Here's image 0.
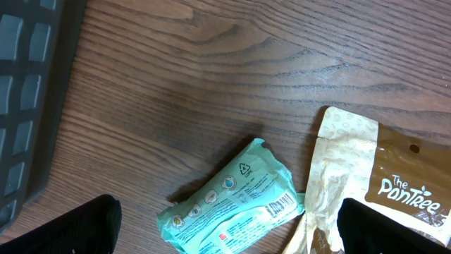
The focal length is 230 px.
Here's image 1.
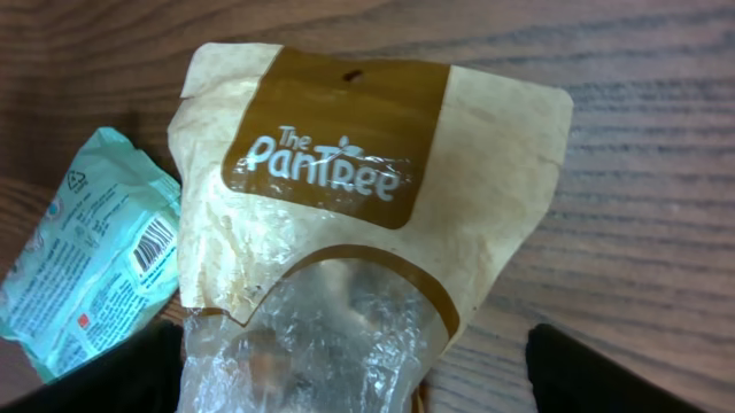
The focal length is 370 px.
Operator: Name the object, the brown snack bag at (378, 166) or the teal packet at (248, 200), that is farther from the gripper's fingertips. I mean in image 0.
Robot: brown snack bag
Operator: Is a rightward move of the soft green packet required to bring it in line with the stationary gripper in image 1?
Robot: Yes
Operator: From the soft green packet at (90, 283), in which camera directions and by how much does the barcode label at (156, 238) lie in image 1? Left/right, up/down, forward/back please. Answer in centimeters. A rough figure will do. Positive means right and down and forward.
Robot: (+4, -2, -1)
